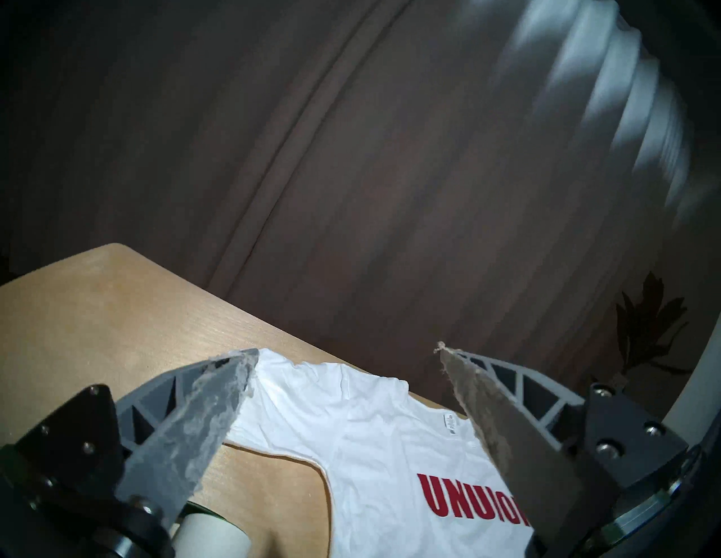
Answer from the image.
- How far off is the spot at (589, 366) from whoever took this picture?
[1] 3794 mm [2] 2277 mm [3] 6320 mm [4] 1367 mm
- [4] 1367 mm
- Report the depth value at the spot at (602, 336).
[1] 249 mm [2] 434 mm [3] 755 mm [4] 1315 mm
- [4] 1315 mm
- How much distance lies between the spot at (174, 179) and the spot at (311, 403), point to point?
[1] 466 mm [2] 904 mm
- [2] 904 mm
